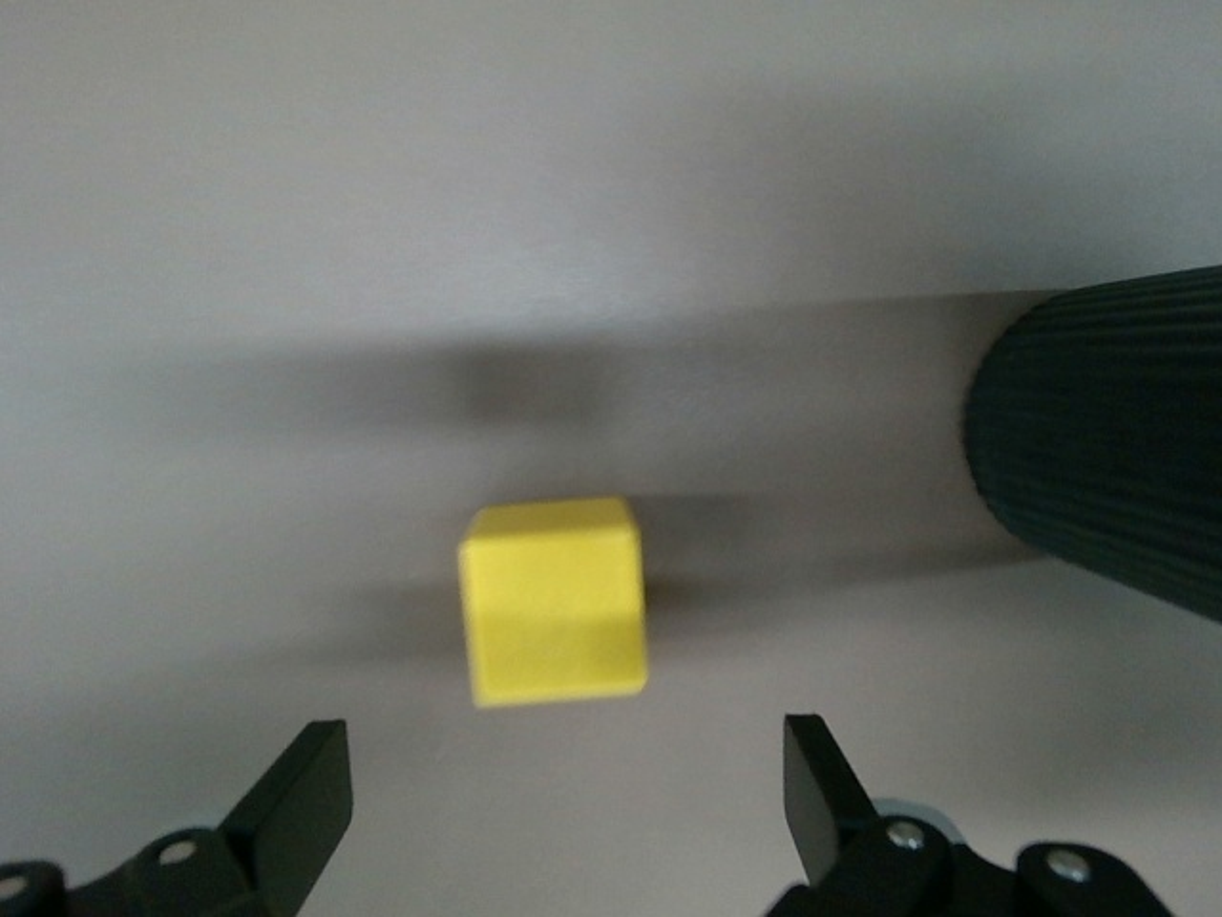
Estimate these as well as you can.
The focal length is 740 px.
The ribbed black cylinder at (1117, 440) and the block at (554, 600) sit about 0.158 meters from each other.
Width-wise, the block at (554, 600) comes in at 0.052 meters.
